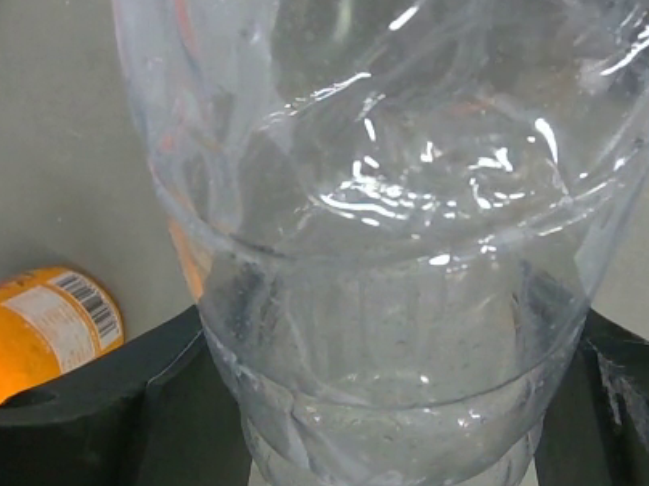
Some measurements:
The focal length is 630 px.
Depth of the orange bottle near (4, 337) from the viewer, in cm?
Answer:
23.7 cm
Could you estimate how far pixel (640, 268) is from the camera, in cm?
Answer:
27.6 cm
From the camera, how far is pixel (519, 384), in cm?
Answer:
10.4 cm
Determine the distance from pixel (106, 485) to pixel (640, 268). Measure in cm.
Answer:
26.3 cm
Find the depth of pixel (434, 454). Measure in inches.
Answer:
4.1 in
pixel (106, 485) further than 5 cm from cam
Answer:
yes
